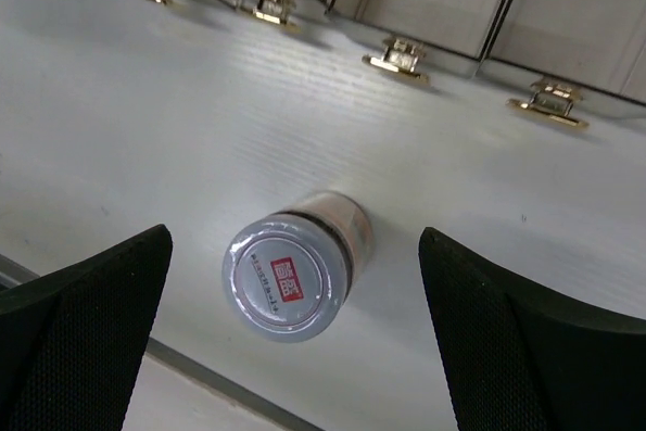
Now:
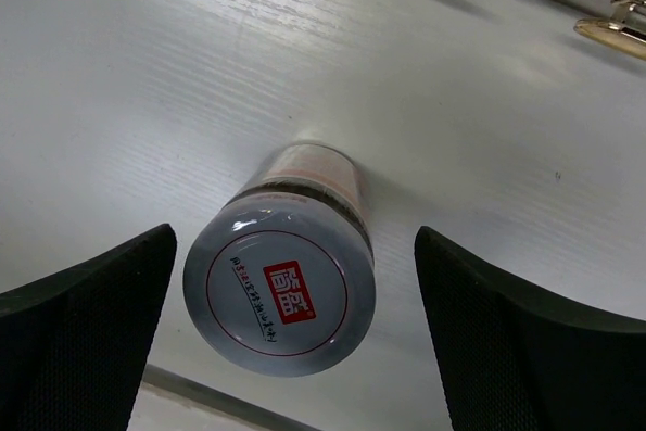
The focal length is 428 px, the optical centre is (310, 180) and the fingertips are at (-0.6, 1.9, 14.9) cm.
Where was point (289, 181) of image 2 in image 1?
[297, 210]
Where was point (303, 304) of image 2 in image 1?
[295, 288]
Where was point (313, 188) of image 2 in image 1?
[310, 215]
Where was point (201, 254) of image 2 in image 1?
[233, 252]
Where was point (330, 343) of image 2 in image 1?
[313, 317]
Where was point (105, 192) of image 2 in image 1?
[185, 227]
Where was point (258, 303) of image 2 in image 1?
[267, 286]
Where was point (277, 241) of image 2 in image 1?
[279, 244]
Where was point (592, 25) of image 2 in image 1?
[513, 103]
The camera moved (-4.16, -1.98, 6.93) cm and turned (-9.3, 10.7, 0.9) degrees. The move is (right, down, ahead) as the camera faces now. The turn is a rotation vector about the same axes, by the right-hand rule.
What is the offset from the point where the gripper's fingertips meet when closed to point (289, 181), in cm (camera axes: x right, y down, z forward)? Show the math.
Match in image 1: (297, 210)
Lens distortion: small
Corrected for the turn = (297, 210) rotated by (9.3, -10.7, -0.9) degrees = (215, 141)
Disparity in x = 215 − 289 = -74 px
Pixels from centre = 215 − 310 = -95 px
Depth = (focal length × move right − pixels from centre × move ahead) / disparity = (428 × (-4.16) − (-95) × 6.93) / (-74) = (-1780.48 − (-658.35)) / (-74) = -1122.13 / (-74) = 15.2 cm
Right of the camera = (x − centre x) × depth / focal length = (289 − 310) × 15.2 / 428 = -0.7 cm
Down from the camera = (y − centre y) × depth / focal length = (181 − 180) × 15.2 / 428 = 0.0 cm
From the fingertips = (right, down, depth) − fingertips = (-0.7, 0.0, 15.2) − (-0.6, 1.9, 14.9) = (-0.1, -1.9, 0.3) cm
Would closing now pinch that exact spot? no
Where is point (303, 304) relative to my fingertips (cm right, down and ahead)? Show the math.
Match in image 1: (295, 288)
Lens distortion: small
Corrected for the turn = (295, 288) rotated by (9.3, -10.7, -0.9) degrees = (216, 219)
Disparity in x = 216 − 303 = -87 px
Pixels from centre = 216 − 310 = -94 px
Depth = (focal length × move right − pixels from centre × move ahead) / disparity = (428 × (-4.16) − (-94) × 6.93) / (-87) = (-1780.48 − (-651.42)) / (-87) = -1129.06 / (-87) = 13.0 cm
Right of the camera = (x − centre x) × depth / focal length = (303 − 310) × 13.0 / 428 = -0.2 cm
Down from the camera = (y − centre y) × depth / focal length = (304 − 180) × 13.0 / 428 = 3.8 cm
From the fingertips = (right, down, depth) − fingertips = (-0.2, 3.8, 13.0) − (-0.6, 1.9, 14.9) = (0.4, 1.9, -1.9) cm
Would closing now pinch that exact spot? maybe
